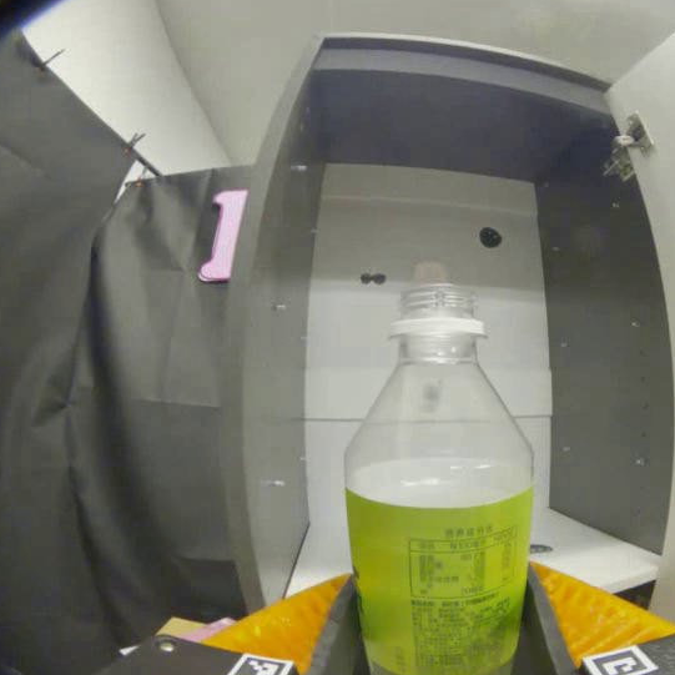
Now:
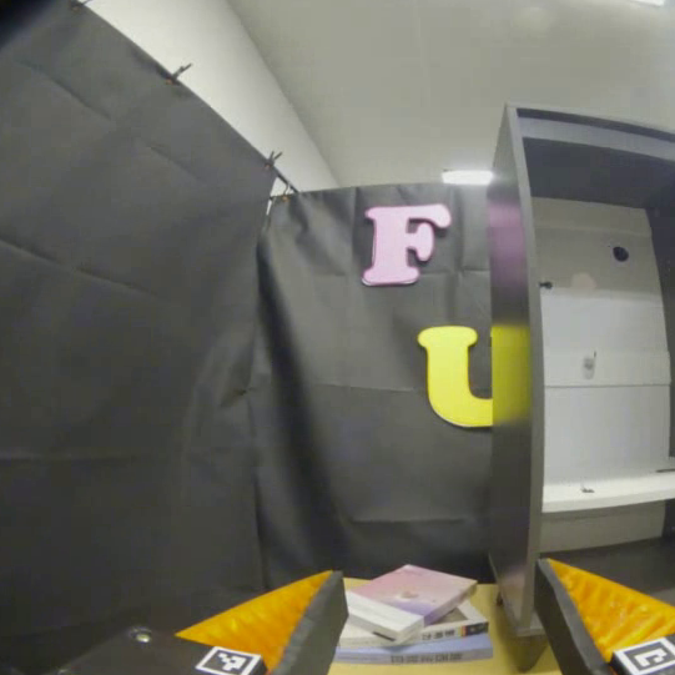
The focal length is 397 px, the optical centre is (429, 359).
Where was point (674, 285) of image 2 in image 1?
[562, 279]
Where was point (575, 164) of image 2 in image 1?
[416, 108]
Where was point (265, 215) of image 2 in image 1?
[112, 204]
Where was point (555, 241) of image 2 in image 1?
[396, 219]
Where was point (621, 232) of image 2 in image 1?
[500, 211]
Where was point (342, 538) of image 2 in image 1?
[176, 574]
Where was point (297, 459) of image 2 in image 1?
[120, 486]
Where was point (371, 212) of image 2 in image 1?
[220, 197]
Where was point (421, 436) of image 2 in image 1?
hidden
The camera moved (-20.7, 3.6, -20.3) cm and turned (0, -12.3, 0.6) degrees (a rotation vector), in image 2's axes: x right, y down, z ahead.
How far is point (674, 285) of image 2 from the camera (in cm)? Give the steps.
Same point in image 1: (562, 279)
Lens distortion: too large to triangulate
Estimated depth ≈ 74.0 cm
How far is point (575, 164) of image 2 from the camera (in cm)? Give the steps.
Same point in image 1: (416, 108)
Lens distortion: too large to triangulate
Estimated depth ≈ 64.2 cm
